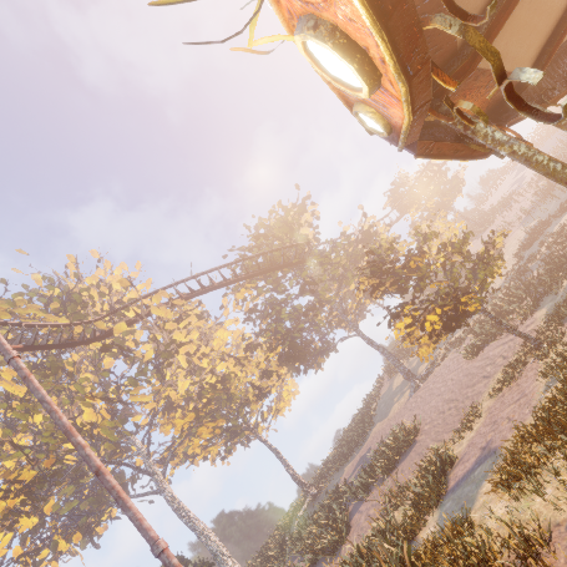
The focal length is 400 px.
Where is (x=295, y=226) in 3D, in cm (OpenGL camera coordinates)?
(117, 476, -3495)

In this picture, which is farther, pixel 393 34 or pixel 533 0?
pixel 533 0

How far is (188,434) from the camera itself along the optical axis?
116ft

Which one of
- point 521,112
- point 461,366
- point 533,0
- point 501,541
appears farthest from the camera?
point 461,366

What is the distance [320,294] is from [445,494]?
20.8 m

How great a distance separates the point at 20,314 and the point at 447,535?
35599 millimetres

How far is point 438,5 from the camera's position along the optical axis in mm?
1914

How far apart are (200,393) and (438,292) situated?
2649 cm

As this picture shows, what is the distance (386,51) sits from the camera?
1.42 meters

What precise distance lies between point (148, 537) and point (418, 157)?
560 cm

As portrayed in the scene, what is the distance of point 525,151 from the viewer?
2192 mm

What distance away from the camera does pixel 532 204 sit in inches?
1380

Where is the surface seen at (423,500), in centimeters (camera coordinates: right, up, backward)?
(470, -732, -1256)

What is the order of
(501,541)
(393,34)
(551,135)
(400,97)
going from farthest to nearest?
(551,135) > (501,541) > (400,97) > (393,34)

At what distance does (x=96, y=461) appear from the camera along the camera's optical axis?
227 inches

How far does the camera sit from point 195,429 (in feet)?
115

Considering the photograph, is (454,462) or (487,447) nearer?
(487,447)

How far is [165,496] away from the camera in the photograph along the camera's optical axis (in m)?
30.8

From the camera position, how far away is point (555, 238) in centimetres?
2377

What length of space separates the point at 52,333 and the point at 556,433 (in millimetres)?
34806

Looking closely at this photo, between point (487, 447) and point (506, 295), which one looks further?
point (506, 295)

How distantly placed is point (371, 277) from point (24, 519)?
28968mm

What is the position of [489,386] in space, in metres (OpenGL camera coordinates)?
(9.19, -4.66, -16.93)
